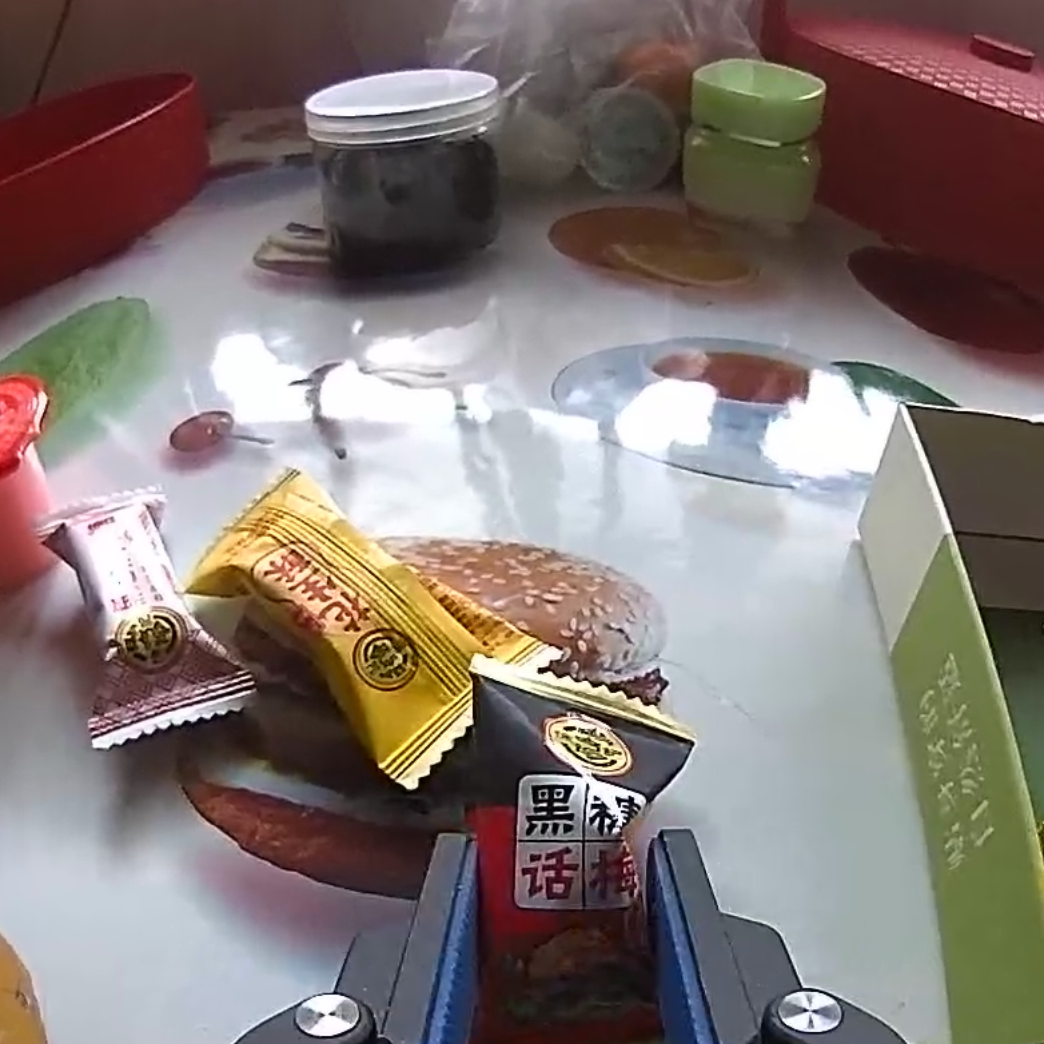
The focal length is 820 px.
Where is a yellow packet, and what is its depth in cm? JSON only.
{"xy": [346, 632], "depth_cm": 14.5}
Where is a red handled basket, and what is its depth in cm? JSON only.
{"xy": [987, 124], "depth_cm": 23.4}
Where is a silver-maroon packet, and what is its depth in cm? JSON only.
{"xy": [146, 618], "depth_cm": 14.7}
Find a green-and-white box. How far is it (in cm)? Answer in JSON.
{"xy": [947, 672], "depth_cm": 13.0}
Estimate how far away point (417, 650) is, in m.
0.147
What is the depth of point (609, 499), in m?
0.190
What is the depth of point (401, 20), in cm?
41.0
